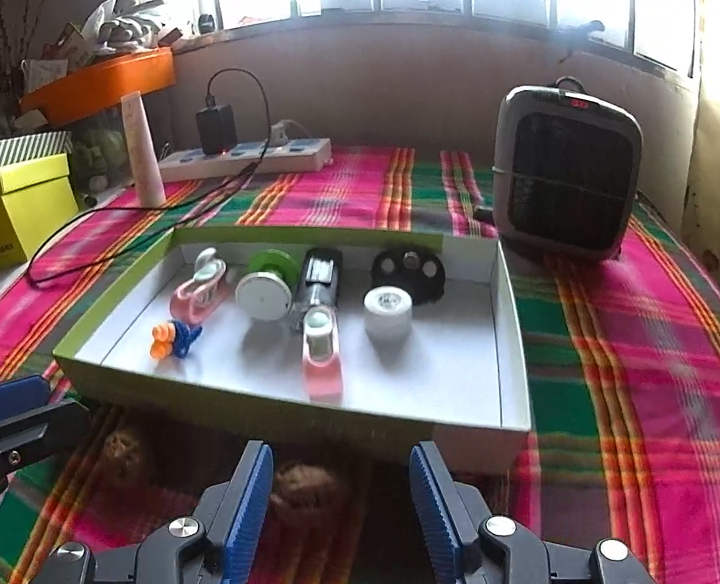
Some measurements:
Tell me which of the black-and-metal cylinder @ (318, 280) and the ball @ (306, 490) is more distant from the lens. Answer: the black-and-metal cylinder
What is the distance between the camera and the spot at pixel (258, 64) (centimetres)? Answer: roughly 57.6 centimetres
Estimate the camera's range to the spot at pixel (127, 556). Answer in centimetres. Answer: roughly 5.8 centimetres
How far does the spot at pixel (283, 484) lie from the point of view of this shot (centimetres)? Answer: roughly 12.7 centimetres
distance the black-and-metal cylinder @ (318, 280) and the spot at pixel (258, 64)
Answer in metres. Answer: roughly 0.540 metres
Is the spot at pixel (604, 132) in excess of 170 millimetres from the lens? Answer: yes
